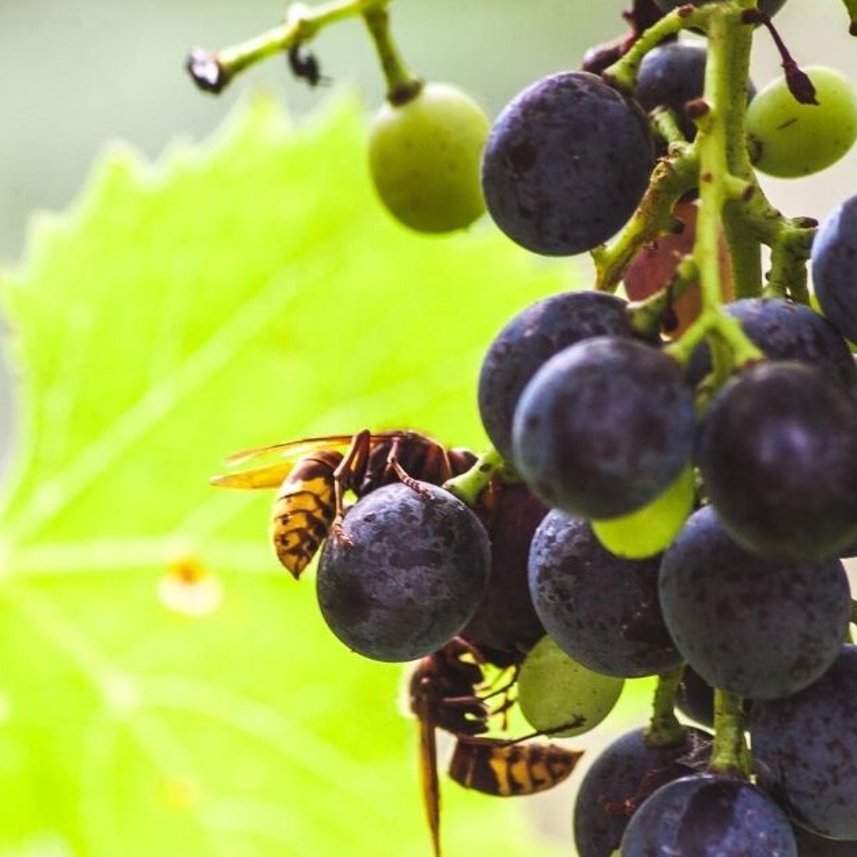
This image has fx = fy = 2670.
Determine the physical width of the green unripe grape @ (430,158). roughly 10 mm
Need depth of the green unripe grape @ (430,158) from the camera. roughly 230 mm
